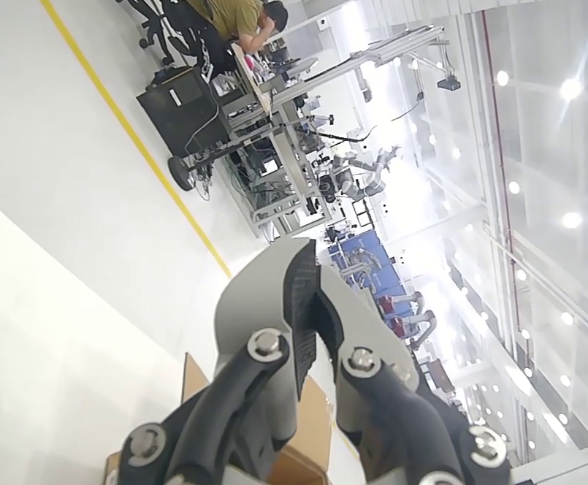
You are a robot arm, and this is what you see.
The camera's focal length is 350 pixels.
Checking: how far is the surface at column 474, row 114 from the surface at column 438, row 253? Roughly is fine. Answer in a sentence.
The real-world distance between the surface at column 474, row 114 and the surface at column 438, row 253 is approximately 114 inches.
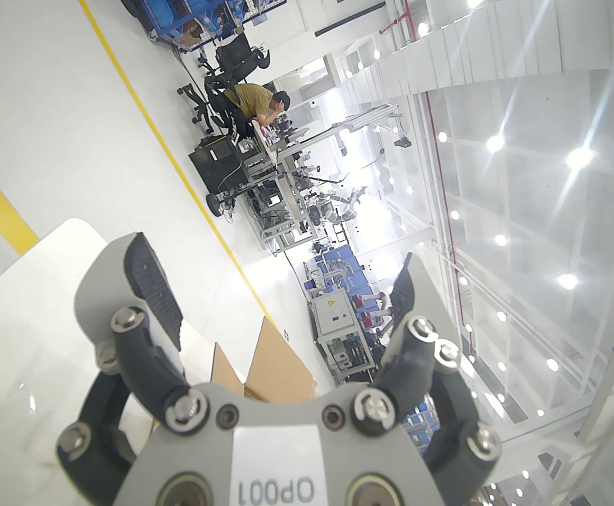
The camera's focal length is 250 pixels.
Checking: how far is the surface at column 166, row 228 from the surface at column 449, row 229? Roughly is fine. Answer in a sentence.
The real-world distance between the surface at column 166, row 228 and the surface at column 449, row 229 is approximately 255 inches.
